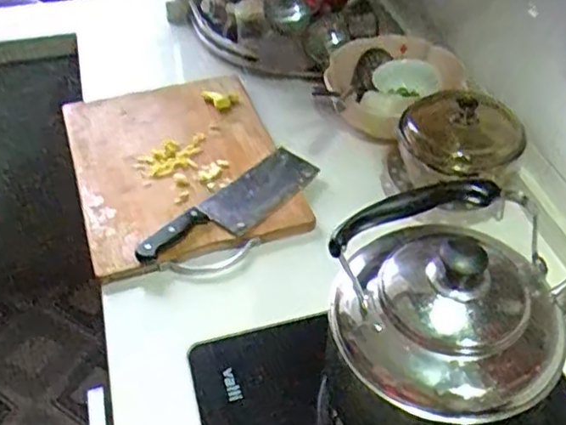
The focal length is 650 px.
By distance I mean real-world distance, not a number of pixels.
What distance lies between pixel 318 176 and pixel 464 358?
492 millimetres

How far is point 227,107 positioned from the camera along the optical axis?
1.095 meters

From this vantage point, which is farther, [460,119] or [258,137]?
[258,137]

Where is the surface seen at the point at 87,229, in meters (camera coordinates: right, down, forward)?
(-0.271, 0.023, 0.928)

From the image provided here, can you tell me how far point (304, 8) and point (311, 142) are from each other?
0.681ft

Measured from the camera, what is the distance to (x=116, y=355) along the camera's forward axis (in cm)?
83.4

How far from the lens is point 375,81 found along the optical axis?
108.3cm

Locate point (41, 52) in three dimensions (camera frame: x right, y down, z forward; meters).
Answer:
(-0.472, -0.313, 1.306)

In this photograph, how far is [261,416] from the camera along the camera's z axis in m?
0.697

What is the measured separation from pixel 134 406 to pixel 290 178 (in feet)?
1.245

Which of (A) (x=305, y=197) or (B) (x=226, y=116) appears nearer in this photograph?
(A) (x=305, y=197)

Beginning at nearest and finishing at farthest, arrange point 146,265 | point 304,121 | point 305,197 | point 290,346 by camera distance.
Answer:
point 290,346 < point 146,265 < point 305,197 < point 304,121

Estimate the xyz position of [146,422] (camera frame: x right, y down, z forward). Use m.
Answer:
(-0.174, 0.269, 0.848)

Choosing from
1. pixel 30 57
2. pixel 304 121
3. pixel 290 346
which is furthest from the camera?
pixel 30 57

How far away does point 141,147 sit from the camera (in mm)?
1012

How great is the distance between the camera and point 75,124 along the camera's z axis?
1.104 m

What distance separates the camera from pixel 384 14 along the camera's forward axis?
1124mm

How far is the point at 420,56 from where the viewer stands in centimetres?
110.8

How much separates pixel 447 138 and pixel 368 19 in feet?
1.055

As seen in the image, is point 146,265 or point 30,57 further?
point 30,57

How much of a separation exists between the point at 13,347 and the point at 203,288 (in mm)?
1110

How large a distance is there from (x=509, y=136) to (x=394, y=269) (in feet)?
1.112

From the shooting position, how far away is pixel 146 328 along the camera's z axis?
2.747 ft
